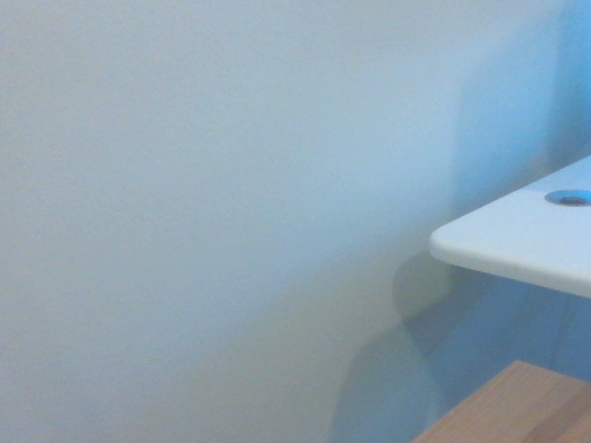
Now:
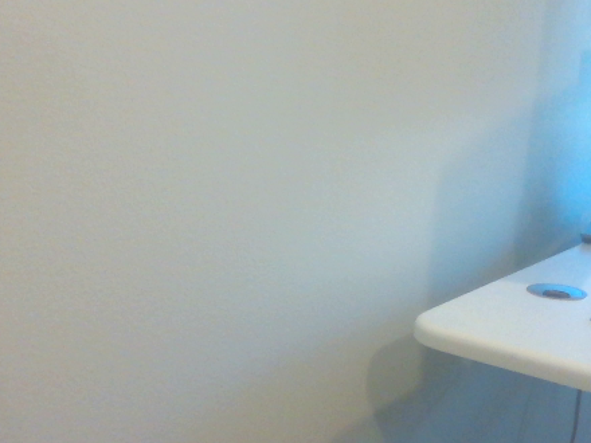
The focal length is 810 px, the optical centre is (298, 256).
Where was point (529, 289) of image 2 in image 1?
[547, 197]
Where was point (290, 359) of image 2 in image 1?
[313, 277]
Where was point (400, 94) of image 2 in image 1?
[409, 16]
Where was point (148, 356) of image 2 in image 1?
[174, 285]
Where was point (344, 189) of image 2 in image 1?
[355, 116]
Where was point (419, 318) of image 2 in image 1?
[434, 234]
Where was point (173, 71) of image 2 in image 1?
[173, 27]
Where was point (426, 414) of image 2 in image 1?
[457, 317]
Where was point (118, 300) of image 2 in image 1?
[142, 239]
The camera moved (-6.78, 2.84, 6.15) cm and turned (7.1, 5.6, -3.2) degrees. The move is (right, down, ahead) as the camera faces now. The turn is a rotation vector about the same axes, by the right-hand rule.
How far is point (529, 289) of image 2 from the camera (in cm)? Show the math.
Match in image 1: (547, 197)
Lens distortion: small
Corrected for the turn = (547, 197) rotated by (-7.1, -5.6, 3.2) degrees = (463, 309)
Parallax in x = 463 - 529 = -66 px
Pixels from centre = 463 - 298 = 165 px
Depth = (focal length · move right - pixels from centre · move ahead) / parallax = (810 · (-6.78) - 165 · 6.15) / (-66) = (-5491.8 - 1014.75) / (-66) = -6506.55 / (-66) = 98.6 cm
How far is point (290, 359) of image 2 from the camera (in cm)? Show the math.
Match in image 1: (313, 277)
Lens distortion: small
Corrected for the turn = (313, 277) rotated by (-7.1, -5.6, 3.2) degrees = (229, 377)
Parallax in x = 229 - 290 = -61 px
Pixels from centre = 229 - 298 = -69 px
Depth = (focal length · move right - pixels from centre · move ahead) / parallax = (810 · (-6.78) - (-69) · 6.15) / (-61) = (-5491.8 - (-424.35)) / (-61) = -5067.45 / (-61) = 83.1 cm
